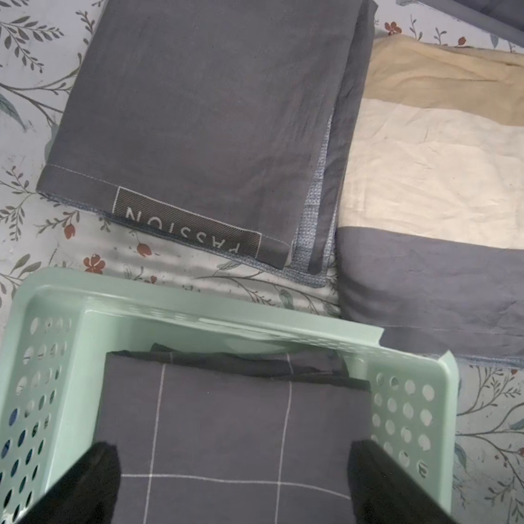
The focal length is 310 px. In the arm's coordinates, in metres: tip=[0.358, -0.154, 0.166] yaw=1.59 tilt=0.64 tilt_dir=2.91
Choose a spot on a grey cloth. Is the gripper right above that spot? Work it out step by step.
Grey cloth: at (210, 90)
Going straight down, the gripper lands at: (198, 388)
Offset right in the image ≈ 0.008 m
Offset up in the image ≈ 0.212 m
Image right, in the arm's axes = (cos(yaw), sin(yaw)) = (cos(1.59), sin(1.59)) = (-0.019, 1.000)
Image up, in the arm's axes = (-sin(yaw), cos(yaw)) = (-1.000, -0.019)
Move = offset right × image right + offset up × image up = 0.008 × (-0.019, 1.000) + 0.212 × (-1.000, -0.019) = (-0.212, 0.004) m
Target = tip + move = (0.358, -0.154) + (-0.212, 0.004) = (0.146, -0.150) m
Length of the move = √((-0.212)² + 0.004²) = 0.212 m
Lined up (within 0.02 m)? 0.212 ≥ 0.02, so no
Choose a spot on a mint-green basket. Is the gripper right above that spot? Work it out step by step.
Mint-green basket: at (79, 315)
Going straight down, the gripper lands at: (198, 388)
Offset right in the image ≈ -0.085 m
Offset up in the image ≈ 0.045 m
Image right, in the arm's axes = (cos(yaw), sin(yaw)) = (cos(1.59), sin(1.59)) = (-0.019, 1.000)
Image up, in the arm's axes = (-sin(yaw), cos(yaw)) = (-1.000, -0.019)
Move = offset right × image right + offset up × image up = -0.085 × (-0.019, 1.000) + 0.045 × (-1.000, -0.019) = (-0.043, -0.086) m
Target = tip + move = (0.358, -0.154) + (-0.043, -0.086) = (0.315, -0.240) m
Length of the move = √((-0.043)² + (-0.086)²) = 0.096 m
Lined up (within 0.02 m)? 0.096 ≥ 0.02, so no
